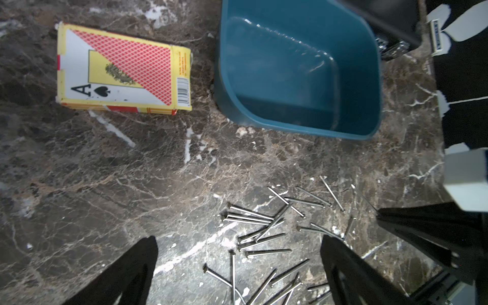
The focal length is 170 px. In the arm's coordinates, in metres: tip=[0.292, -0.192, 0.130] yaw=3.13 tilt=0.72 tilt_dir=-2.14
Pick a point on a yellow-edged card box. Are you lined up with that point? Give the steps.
Yellow-edged card box: pixel (123, 69)
Going straight down, the gripper lands at: (198, 207)
Offset right in the picture ≈ -0.077 m
Offset up in the picture ≈ 0.128 m
Picture right, in the arm's axes = (cos(yaw), sin(yaw)) = (cos(3.13), sin(3.13)) = (-1.000, 0.012)
Picture up, in the arm's axes = (-sin(yaw), cos(yaw)) = (-0.012, -1.000)
Move = offset right × picture right + offset up × picture up = -0.077 × (-1.000, 0.012) + 0.128 × (-0.012, -1.000) = (0.075, -0.129) m
Target = tip + move = (0.292, -0.192) + (0.075, -0.129) = (0.367, -0.321) m
Length of the move = √(0.075² + (-0.129)²) = 0.149 m
Lined up (within 0.02 m)? 0.149 ≥ 0.02, so no
